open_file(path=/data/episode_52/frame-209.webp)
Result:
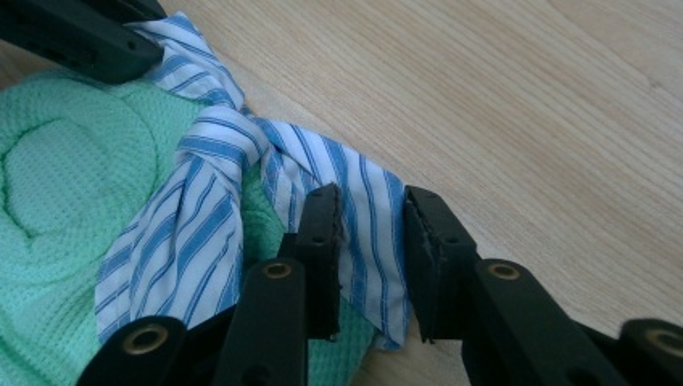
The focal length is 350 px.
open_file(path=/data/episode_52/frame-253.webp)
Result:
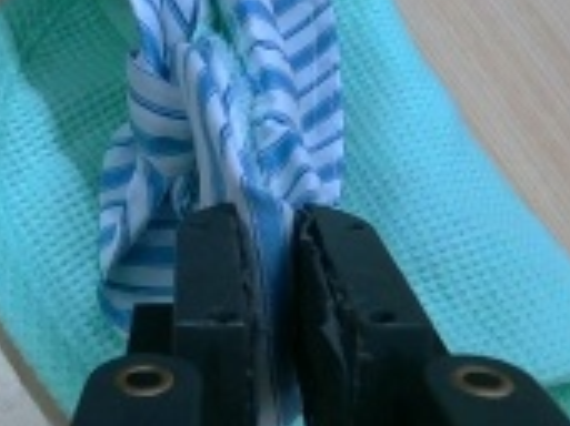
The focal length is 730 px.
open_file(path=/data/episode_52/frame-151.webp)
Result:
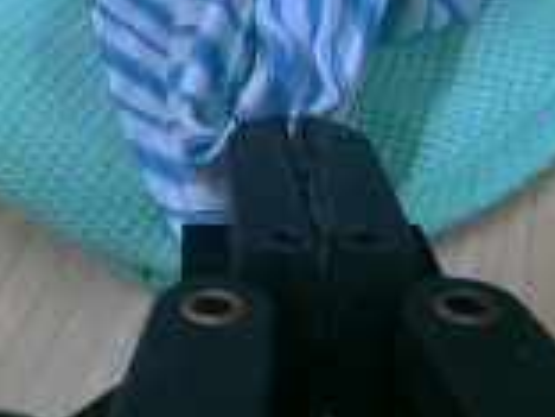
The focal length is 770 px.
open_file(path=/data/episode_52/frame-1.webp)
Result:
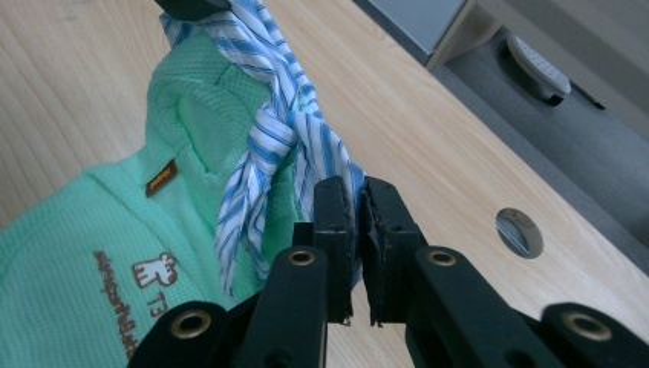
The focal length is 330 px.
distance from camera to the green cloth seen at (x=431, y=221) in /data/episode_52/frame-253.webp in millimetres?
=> That's 164 mm.
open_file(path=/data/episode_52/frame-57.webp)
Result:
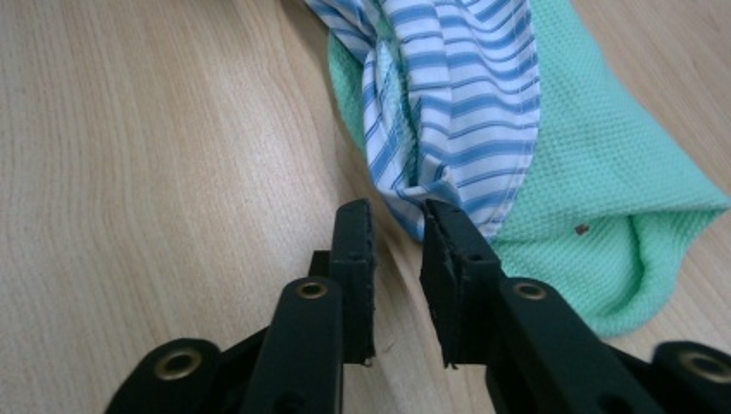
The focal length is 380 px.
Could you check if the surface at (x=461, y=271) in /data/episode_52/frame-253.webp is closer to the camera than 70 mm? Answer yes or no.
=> No.
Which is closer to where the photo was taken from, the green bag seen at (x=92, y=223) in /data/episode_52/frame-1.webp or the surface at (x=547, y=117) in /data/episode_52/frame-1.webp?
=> It's the green bag seen at (x=92, y=223) in /data/episode_52/frame-1.webp.
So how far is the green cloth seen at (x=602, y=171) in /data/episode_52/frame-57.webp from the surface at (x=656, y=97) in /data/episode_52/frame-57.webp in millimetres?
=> roughly 104 mm
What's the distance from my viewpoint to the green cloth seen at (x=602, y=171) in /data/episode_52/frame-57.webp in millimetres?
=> Estimated at 136 mm.
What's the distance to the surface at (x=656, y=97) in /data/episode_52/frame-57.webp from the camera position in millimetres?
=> 199 mm, roughly.
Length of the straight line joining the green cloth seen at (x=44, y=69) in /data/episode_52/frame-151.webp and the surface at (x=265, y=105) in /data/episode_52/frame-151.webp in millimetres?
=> Around 40 mm.
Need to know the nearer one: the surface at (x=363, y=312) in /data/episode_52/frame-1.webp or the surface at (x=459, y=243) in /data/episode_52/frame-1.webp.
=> The surface at (x=363, y=312) in /data/episode_52/frame-1.webp is closer to the camera.
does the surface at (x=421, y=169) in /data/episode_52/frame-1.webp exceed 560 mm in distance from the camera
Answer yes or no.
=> No.
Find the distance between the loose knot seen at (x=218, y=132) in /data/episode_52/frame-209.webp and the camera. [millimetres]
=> 87 mm or so.
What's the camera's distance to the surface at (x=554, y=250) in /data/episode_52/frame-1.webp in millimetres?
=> That's 294 mm.
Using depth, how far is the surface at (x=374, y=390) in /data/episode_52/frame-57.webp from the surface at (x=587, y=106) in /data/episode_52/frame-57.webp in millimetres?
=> Somewhere around 128 mm.
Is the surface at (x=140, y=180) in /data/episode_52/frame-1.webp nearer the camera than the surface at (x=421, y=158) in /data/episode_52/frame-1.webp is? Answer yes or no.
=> Yes.
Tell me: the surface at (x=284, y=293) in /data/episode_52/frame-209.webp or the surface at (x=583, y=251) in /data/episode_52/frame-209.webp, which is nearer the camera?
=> The surface at (x=284, y=293) in /data/episode_52/frame-209.webp, it seems.
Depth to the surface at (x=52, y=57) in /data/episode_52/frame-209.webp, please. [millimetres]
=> The depth is 106 mm.
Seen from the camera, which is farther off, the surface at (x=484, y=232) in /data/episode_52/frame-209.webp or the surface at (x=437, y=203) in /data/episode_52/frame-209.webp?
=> It would be the surface at (x=484, y=232) in /data/episode_52/frame-209.webp.
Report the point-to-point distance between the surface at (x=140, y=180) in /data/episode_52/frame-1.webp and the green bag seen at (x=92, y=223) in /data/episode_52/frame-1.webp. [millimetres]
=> Roughly 38 mm in a straight line.
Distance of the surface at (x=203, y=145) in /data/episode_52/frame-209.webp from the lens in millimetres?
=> The surface at (x=203, y=145) in /data/episode_52/frame-209.webp sits about 87 mm away.
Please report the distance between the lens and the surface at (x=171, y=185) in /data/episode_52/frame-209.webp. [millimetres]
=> About 85 mm.
